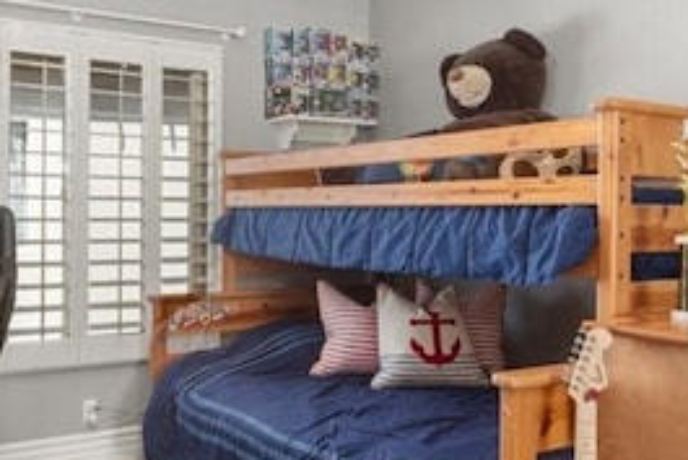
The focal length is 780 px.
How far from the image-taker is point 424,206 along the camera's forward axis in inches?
109

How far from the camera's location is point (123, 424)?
3.54m

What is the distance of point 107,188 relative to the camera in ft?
11.2

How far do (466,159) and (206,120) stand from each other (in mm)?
1549

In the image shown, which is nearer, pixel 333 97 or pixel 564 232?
pixel 564 232

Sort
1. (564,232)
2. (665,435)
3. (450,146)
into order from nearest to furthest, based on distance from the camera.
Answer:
(665,435) < (564,232) < (450,146)

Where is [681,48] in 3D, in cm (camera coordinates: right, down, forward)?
(121, -68, 320)

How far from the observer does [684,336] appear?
6.11 feet

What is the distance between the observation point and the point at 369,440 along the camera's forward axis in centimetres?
246

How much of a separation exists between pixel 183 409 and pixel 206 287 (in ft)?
2.74

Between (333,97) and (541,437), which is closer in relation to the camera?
(541,437)

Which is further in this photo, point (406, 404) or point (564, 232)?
point (406, 404)

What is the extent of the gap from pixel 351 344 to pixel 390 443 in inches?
34.8

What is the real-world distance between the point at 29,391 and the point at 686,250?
255cm

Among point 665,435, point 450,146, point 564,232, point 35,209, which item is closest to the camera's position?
point 665,435

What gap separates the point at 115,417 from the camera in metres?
3.52

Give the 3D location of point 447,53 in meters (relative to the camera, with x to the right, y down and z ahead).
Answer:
(0.48, -0.88, 4.03)

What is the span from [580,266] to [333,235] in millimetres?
1064

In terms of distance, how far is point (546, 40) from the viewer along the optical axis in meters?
3.62

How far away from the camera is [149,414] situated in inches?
133

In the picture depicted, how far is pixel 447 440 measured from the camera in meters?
2.45

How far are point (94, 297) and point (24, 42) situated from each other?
3.87 feet

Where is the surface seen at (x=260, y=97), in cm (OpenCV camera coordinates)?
(-45, -68, 400)
